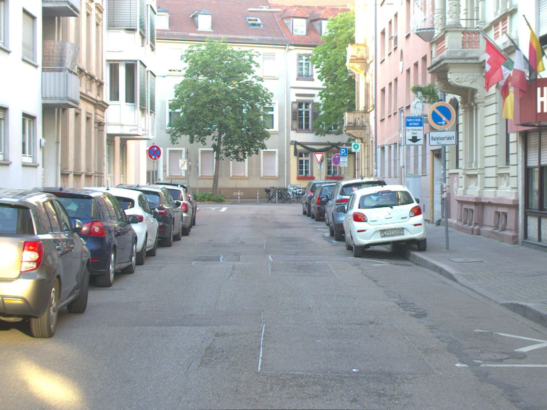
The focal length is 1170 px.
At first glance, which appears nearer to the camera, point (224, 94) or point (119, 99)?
point (119, 99)

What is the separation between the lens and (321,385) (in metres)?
9.11

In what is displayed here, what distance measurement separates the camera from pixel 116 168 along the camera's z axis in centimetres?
4502

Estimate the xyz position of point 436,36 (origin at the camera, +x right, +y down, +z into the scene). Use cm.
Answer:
(538, -552, 3866)

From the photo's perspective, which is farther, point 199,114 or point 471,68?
point 199,114

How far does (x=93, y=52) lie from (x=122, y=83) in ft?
28.7

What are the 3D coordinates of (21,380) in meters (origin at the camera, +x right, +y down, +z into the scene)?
(-2.01, 1.39, 9.36)

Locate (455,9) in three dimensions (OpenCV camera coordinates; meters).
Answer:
(5.08, -5.45, 32.68)

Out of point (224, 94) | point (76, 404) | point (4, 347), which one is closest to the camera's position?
point (76, 404)

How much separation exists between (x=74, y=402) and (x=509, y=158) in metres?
22.1

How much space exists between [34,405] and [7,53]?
20.1m

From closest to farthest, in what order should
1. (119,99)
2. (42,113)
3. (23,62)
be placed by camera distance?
(23,62)
(42,113)
(119,99)

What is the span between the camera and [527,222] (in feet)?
87.2

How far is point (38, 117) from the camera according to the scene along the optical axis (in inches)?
1235

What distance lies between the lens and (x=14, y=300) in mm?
11091

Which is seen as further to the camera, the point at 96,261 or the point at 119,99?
the point at 119,99

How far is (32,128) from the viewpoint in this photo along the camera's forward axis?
30035mm

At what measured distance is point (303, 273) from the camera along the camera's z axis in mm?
20077

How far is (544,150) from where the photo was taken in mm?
25483

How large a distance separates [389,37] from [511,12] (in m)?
29.2

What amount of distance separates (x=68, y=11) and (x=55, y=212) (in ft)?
74.5

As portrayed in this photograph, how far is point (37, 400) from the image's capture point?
839 centimetres

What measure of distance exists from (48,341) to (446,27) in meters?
23.0
